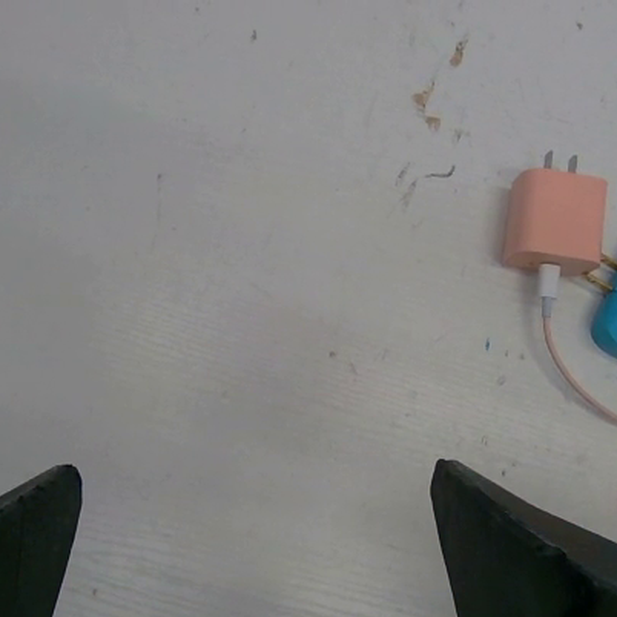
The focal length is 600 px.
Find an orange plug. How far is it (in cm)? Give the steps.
Location: (554, 221)
Endpoints: (508, 208), (604, 219)
Size in pixels = sqrt((604 - 508)**2 + (219 - 208)**2) = 97 px
True size ~ 4.4 cm
Depth = focal length * true size / size in pixels = 600 * 4.4 / 97 = 27.2 cm
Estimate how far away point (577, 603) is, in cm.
7.7
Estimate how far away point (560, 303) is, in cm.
30.1
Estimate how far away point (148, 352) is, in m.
0.290
